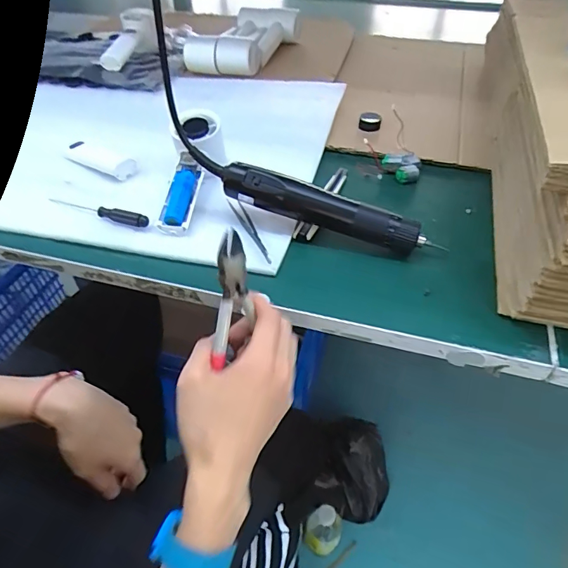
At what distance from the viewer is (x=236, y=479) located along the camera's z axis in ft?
0.988

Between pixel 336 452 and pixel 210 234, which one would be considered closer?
pixel 210 234

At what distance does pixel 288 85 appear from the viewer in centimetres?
68.6

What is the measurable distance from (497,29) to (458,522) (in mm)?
983

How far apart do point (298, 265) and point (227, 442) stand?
19.4 centimetres

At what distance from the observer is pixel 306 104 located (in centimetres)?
64.7

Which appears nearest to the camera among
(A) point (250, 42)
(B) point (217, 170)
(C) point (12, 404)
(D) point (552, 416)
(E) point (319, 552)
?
(C) point (12, 404)

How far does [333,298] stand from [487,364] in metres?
0.140

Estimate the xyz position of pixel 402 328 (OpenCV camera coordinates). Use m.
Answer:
(0.100, 0.038, 0.381)

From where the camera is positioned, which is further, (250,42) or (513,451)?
(513,451)

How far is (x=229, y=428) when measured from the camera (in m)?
0.303

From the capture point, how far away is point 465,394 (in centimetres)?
101.6

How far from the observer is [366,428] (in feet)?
3.094

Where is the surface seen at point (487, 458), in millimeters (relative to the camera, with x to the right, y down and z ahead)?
(449, 385, 994)

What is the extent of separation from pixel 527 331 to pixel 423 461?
2.524 feet

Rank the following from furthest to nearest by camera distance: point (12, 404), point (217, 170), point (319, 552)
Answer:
point (319, 552)
point (217, 170)
point (12, 404)

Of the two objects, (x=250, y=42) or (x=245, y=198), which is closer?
(x=245, y=198)

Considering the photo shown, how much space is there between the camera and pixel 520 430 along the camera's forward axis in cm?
96.6

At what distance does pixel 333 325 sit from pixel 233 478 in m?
0.154

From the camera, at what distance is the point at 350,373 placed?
3.673 ft

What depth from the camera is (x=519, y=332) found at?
0.380 m

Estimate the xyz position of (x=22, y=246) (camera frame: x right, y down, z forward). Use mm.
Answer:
(-267, -38, 460)

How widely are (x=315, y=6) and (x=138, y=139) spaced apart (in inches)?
32.15
